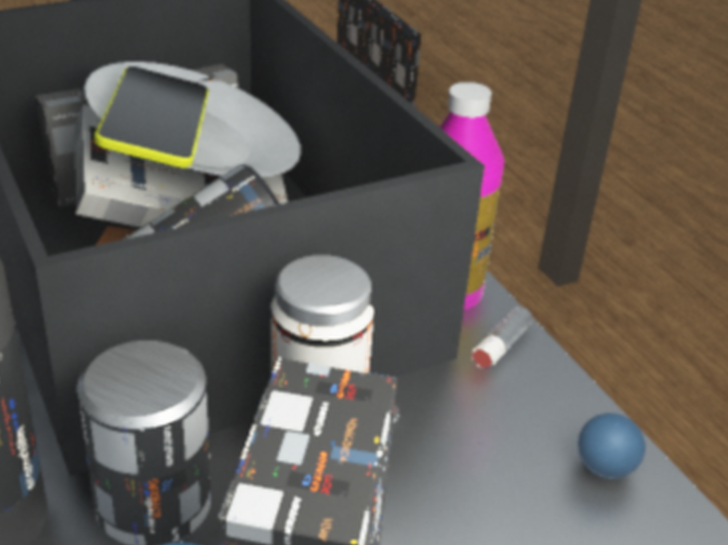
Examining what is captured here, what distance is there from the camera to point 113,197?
77.0cm

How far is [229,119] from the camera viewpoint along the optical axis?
893mm

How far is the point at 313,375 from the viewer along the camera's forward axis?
49.6 centimetres

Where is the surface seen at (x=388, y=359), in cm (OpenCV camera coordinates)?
(1.7, 6.4, 73.3)

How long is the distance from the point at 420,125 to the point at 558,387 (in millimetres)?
219

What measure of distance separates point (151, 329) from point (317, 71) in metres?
0.33

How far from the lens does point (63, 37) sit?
2.899ft

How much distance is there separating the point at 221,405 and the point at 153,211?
19.3 centimetres

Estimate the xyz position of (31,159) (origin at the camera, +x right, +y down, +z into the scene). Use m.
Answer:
(-0.320, -0.109, 0.934)

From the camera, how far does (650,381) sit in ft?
6.99

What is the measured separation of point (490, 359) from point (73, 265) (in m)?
0.33

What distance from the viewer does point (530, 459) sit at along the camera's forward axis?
689 millimetres

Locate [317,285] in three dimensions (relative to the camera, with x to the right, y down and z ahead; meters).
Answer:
(-0.028, 0.008, 0.598)

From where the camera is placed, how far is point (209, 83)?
2.990ft

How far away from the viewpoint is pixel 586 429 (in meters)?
0.67

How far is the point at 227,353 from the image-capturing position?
0.65 metres
